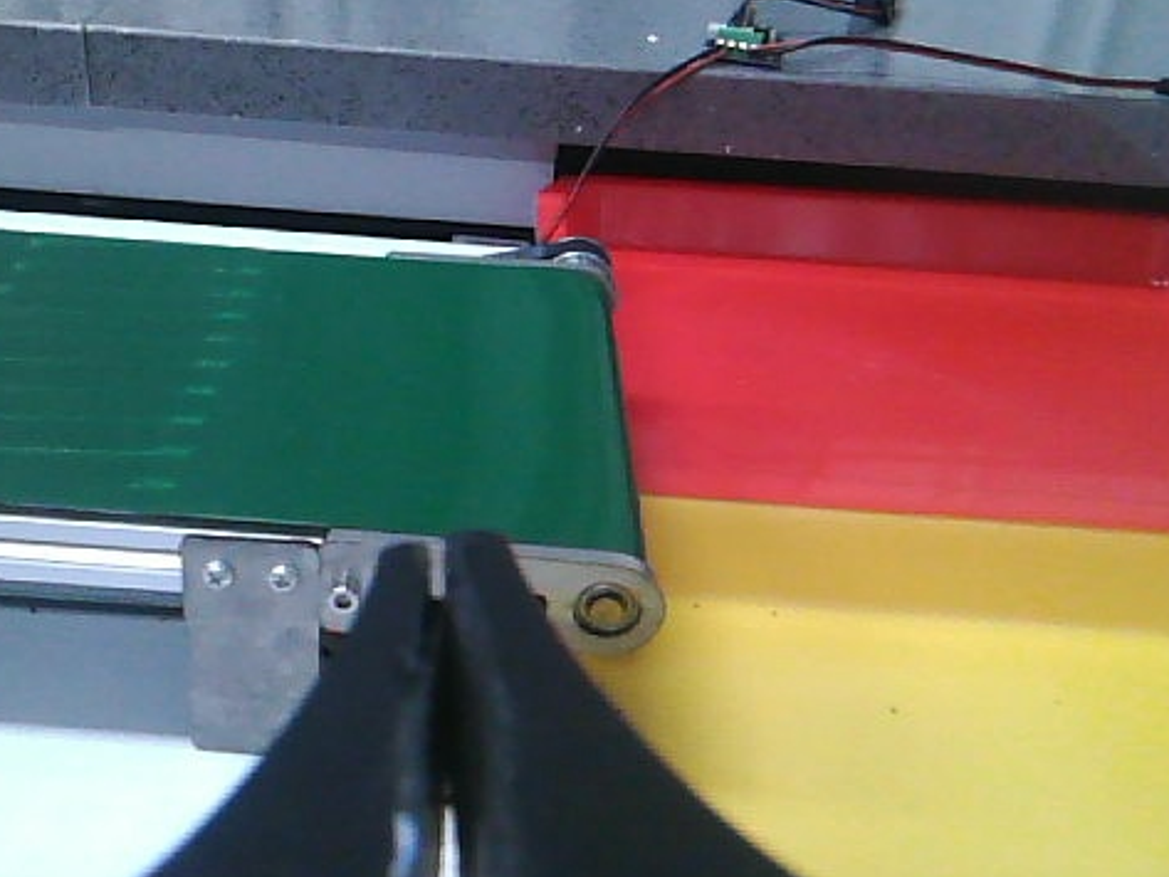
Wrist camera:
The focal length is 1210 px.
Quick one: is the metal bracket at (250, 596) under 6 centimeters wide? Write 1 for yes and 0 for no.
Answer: 1
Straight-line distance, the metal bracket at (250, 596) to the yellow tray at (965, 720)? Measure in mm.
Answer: Somewhere around 198 millimeters.
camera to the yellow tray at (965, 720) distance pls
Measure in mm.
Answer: About 335 millimeters from the camera.
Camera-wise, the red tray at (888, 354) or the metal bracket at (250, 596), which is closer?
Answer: Pretty sure it's the metal bracket.
